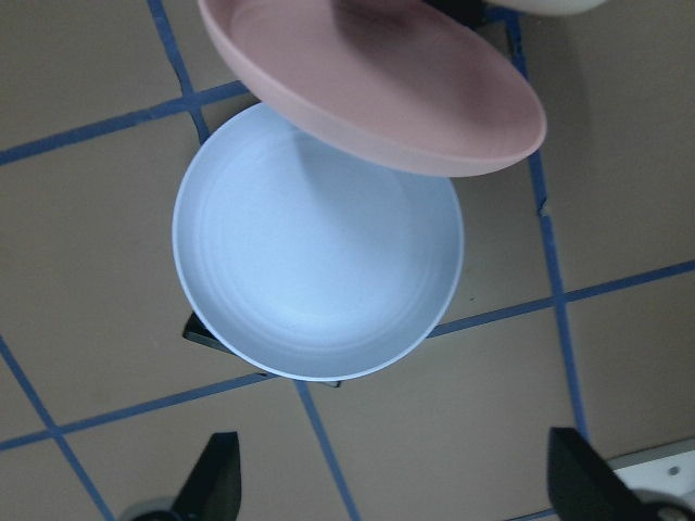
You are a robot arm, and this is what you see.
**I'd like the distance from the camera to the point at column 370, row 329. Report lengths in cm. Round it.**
Around 40 cm.

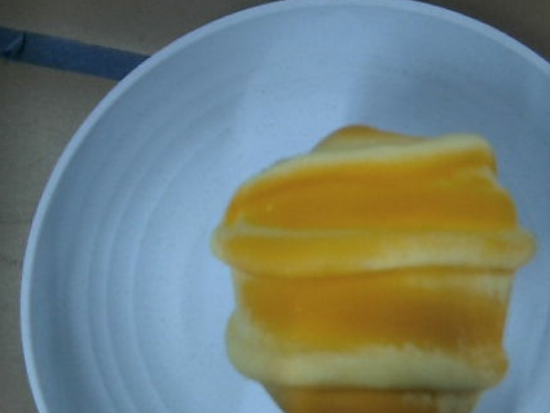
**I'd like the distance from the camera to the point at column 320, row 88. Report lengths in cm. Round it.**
Around 20 cm.

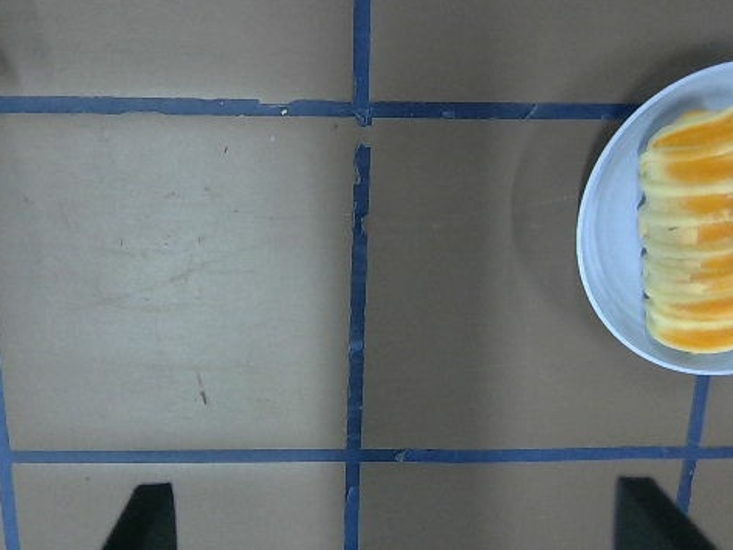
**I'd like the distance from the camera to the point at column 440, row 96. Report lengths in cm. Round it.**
Around 44 cm.

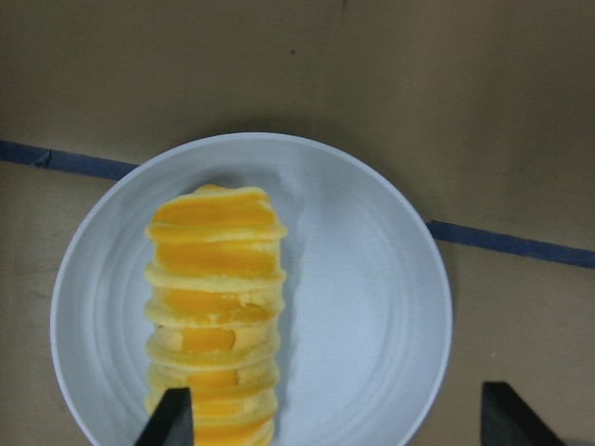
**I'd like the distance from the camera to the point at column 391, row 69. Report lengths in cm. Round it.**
Around 25 cm.

